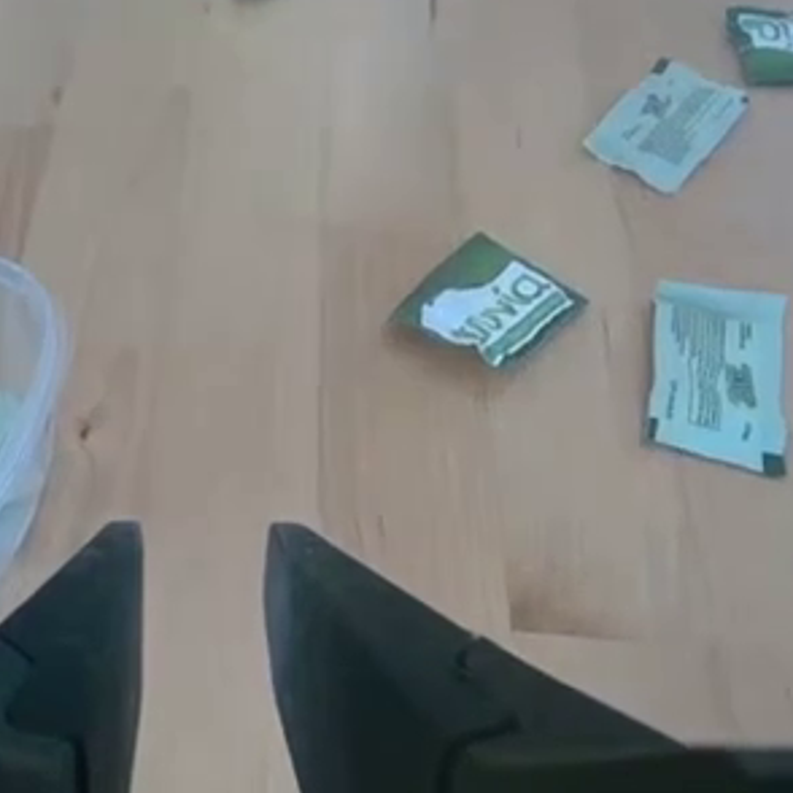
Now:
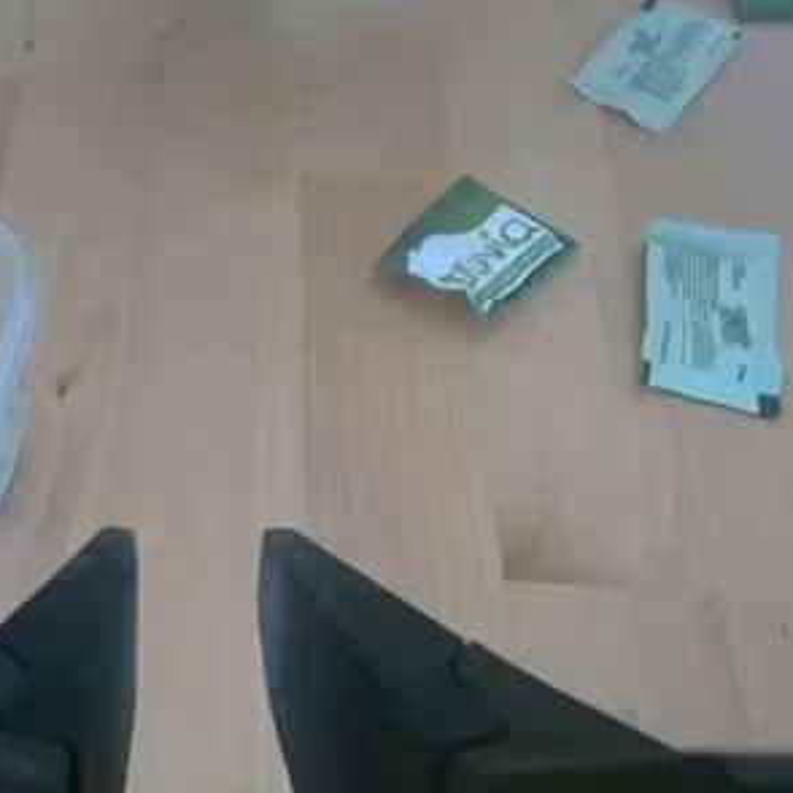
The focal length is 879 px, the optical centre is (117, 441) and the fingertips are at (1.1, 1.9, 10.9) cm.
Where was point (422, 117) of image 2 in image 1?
[437, 174]
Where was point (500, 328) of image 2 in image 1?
[511, 383]
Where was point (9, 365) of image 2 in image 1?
[37, 409]
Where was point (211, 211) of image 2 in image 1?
[231, 262]
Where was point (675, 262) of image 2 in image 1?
[683, 321]
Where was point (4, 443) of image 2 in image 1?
[29, 483]
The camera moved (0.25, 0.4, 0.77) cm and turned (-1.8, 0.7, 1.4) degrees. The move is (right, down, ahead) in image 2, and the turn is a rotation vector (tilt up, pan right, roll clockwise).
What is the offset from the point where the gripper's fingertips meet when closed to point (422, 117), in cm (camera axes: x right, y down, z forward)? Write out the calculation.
Match in image 1: (437, 174)
Lens distortion: small, but the parallax is too slight for a reliable depth
Depth ≈ 28.0 cm
Right of the camera = (x - centre x) · depth / focal length = (422 - 117) · 28.0 / 879 = 9.7 cm
Down from the camera = (y - centre y) · depth / focal length = (117 - 441) · 28.0 / 879 = -10.3 cm
From the fingertips = (right, down, depth) - fingertips = (9.7, -10.3, 28.0) - (1.1, 1.9, 10.9) = (8.6, -12.2, 17.1) cm
Would closing now pinch that exact spot? no
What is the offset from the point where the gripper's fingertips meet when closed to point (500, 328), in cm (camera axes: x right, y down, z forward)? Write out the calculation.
Match in image 1: (511, 383)
Lens distortion: small
With the camera's turn undone = (511, 383) rotated by (1.8, -0.7, -1.4) degrees = (497, 346)
Parallax in y = 346 - 328 = 18 px
Pixels from centre = 346 - 441 = -95 px
Depth = (focal length · move down - pixels from centre · move ahead) / parallax = (879 · 0.4 - (-95) · 0.77) / 18 = (351.6 - (-73.15)) / 18 = 424.75 / 18 = 23.6 cm
Right of the camera = (x - centre x) · depth / focal length = (500 - 117) · 23.6 / 879 = 10.3 cm
Down from the camera = (y - centre y) · depth / focal length = (328 - 441) · 23.6 / 879 = -3.0 cm
From the fingertips = (right, down, depth) - fingertips = (10.3, -3.0, 23.6) - (1.1, 1.9, 10.9) = (9.2, -4.9, 12.7) cm
Would closing now pinch that exact spot? no
